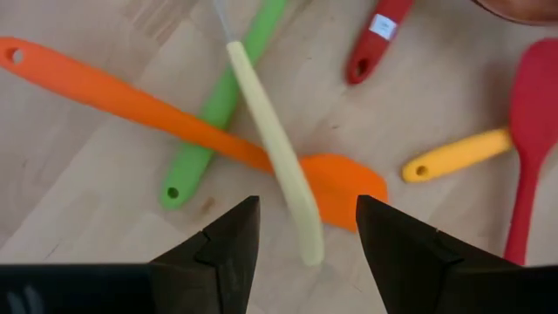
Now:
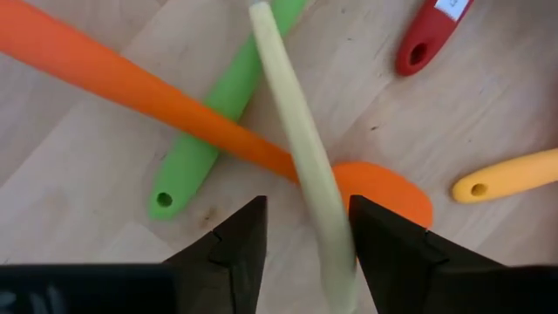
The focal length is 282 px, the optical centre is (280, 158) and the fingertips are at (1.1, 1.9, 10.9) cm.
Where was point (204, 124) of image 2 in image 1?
[200, 133]
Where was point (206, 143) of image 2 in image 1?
[201, 147]
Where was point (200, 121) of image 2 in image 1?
[197, 131]
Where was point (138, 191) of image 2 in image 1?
[151, 187]
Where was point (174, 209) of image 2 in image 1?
[181, 200]
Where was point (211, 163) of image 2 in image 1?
[206, 162]
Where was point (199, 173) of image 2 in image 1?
[198, 170]
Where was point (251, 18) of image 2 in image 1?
[228, 52]
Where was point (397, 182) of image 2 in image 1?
[358, 169]
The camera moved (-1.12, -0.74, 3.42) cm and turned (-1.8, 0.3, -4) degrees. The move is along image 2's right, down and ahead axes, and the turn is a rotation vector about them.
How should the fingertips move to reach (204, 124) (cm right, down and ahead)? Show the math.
In image 1: (200, 133)
Lens distortion: small
Without the rotation = (200, 133) rotated by (1.8, -0.3, 4) degrees = (200, 118)
Disparity in y = 118 - 124 = -6 px, too small to triangulate
Depth ≈ 9.9 cm
Right of the camera = (x - centre x) × depth / focal length = (204 - 280) × 9.9 / 282 = -2.7 cm
Down from the camera = (y - centre y) × depth / focal length = (124 - 158) × 9.9 / 282 = -1.2 cm
From the fingertips = (right, down, depth) - fingertips = (-2.7, -1.2, 9.9) - (1.1, 1.9, 10.9) = (-3.8, -3.1, -1.0) cm
If I closed now, would that point be between the fingertips? no
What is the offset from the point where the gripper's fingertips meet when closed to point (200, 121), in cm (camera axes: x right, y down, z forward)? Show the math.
In image 1: (197, 131)
Lens distortion: small
Without the rotation = (197, 131) rotated by (1.8, -0.3, 4) degrees = (197, 116)
Disparity in y = 116 - 121 = -5 px, too small to triangulate
Depth ≈ 9.8 cm
Right of the camera = (x - centre x) × depth / focal length = (200 - 280) × 9.8 / 282 = -2.8 cm
Down from the camera = (y - centre y) × depth / focal length = (121 - 158) × 9.8 / 282 = -1.3 cm
From the fingertips = (right, down, depth) - fingertips = (-2.8, -1.3, 9.8) - (1.1, 1.9, 10.9) = (-3.9, -3.2, -1.1) cm
If I closed now, would that point be between the fingertips? no
